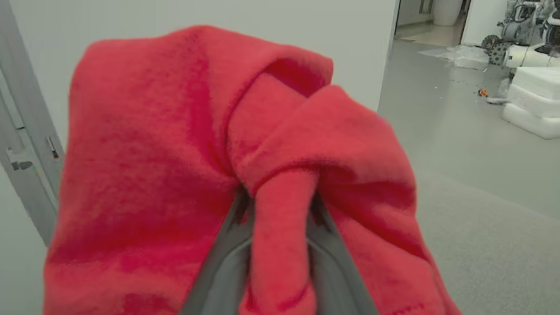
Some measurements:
How much distance separates the camera from the point at (474,15), in feet? Just the number.
10.4

How much distance separates the camera from the point at (187,3), in feet? Just the number.
1.7

How much distance separates the camera from the point at (535,140), in feet? Just the number.
5.4

How much distance separates the camera from the point at (514,124), in feet? Just the number.
6.0

How much distance separates the camera from the point at (421,40), in feet? Just the number.
12.9

How much distance separates the camera from the point at (35,21), in feet? Just the number.
1.3

If I'm looking through this camera, how far away is the point at (486,314), in feet? Just the number.
1.1

